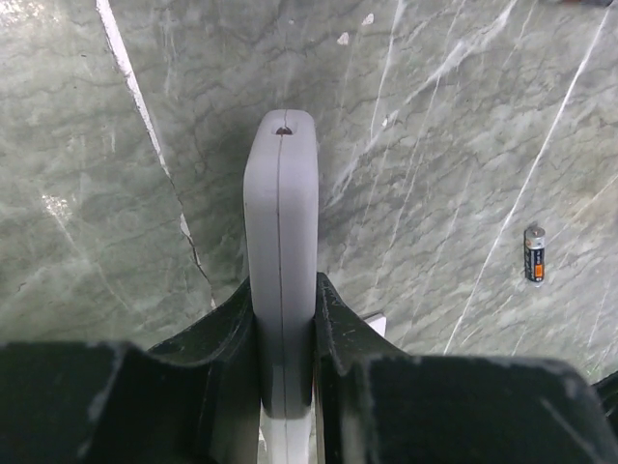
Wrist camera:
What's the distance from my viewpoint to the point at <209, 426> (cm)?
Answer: 6.6 centimetres
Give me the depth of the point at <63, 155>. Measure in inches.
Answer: 4.3 inches
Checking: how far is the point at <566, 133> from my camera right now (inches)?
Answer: 7.6 inches
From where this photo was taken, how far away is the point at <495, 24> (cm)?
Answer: 14.6 centimetres
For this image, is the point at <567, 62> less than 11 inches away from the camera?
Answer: Yes
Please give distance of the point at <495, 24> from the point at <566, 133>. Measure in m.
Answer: 0.081 metres
